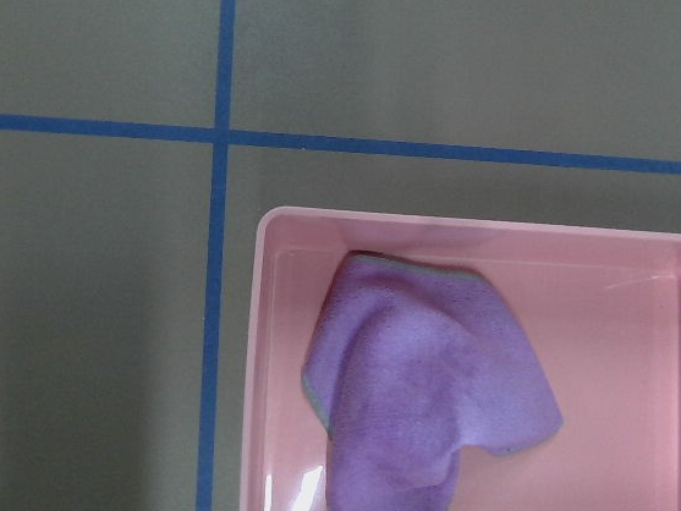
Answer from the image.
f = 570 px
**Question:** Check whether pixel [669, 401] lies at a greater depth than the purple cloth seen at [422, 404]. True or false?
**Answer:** true

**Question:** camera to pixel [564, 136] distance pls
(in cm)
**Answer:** 41.9 cm

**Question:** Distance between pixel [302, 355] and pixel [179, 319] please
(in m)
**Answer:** 0.085 m

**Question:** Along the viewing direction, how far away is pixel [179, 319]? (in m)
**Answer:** 0.370 m

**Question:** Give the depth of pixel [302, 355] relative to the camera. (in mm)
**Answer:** 379 mm

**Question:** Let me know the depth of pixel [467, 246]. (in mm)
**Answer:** 362 mm

